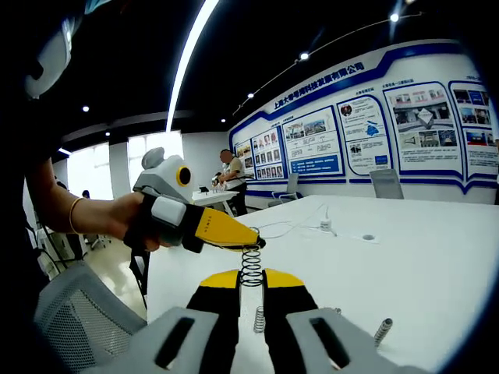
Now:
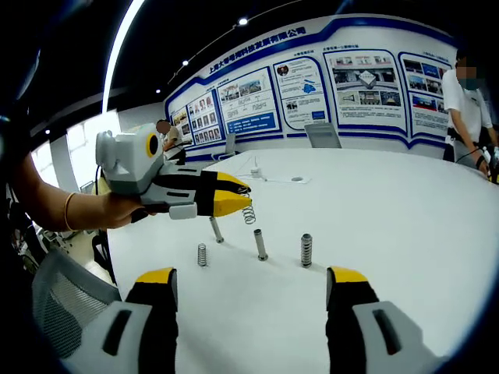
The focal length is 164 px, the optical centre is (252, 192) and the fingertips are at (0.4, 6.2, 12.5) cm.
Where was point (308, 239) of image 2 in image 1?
[388, 325]
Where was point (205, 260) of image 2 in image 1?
[262, 325]
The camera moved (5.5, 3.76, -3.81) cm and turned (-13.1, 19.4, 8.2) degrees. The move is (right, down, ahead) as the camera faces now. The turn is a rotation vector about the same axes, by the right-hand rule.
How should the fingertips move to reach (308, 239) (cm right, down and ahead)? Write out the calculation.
Same point in image 1: (388, 325)
Lens distortion: too large to triangulate
Depth by eye: about 20.0 cm
Right of the camera: about 7.3 cm
Down from the camera: about 6.1 cm
Offset = (right, down, depth) - fingertips = (7.3, 6.1, 20.0) - (0.4, 6.2, 12.5) = (6.9, -0.1, 7.5) cm
Between the fingers? no
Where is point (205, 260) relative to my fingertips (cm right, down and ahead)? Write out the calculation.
Same point in image 1: (262, 325)
Lens distortion: too large to triangulate
Depth by eye: about 27.0 cm
Right of the camera: about -8.5 cm
Down from the camera: about 12.2 cm
Offset = (right, down, depth) - fingertips = (-8.5, 12.2, 27.0) - (0.4, 6.2, 12.5) = (-8.9, 6.0, 14.5) cm
Between the fingers? no
